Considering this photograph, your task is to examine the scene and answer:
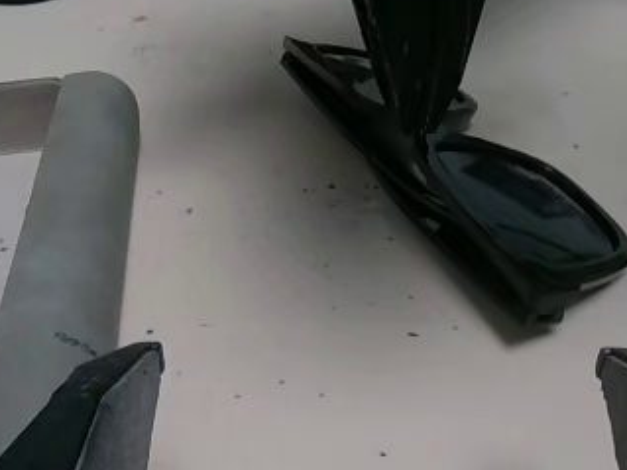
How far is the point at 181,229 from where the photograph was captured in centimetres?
23.1

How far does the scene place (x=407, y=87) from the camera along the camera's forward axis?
20.8 cm

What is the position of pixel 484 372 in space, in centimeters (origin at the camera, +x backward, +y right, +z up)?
(-18.3, 4.1, -3.3)

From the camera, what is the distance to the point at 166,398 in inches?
7.14

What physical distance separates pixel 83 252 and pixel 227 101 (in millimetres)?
117

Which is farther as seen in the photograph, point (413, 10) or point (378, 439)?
point (413, 10)

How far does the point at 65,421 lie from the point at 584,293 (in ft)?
0.50

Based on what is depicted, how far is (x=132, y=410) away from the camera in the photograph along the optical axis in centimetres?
10.8

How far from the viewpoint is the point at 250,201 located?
0.24 meters

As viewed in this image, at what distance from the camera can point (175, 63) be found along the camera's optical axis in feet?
1.03

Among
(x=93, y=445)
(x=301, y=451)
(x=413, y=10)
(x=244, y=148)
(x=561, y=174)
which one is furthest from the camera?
(x=244, y=148)

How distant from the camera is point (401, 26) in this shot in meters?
0.20

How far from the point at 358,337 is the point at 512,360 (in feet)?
0.12

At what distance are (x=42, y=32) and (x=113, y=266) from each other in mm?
197

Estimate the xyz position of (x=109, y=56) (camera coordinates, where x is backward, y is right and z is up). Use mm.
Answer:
(-324, -85, 74)

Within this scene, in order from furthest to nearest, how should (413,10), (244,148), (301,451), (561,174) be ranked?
(244,148), (561,174), (413,10), (301,451)

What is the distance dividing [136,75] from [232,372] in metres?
0.16

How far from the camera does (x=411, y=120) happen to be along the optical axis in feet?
0.70

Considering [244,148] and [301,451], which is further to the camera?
[244,148]

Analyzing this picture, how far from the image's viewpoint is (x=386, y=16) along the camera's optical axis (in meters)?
0.19

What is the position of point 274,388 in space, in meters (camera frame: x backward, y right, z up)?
(-0.182, -0.009, -0.037)

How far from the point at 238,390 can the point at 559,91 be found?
173 mm
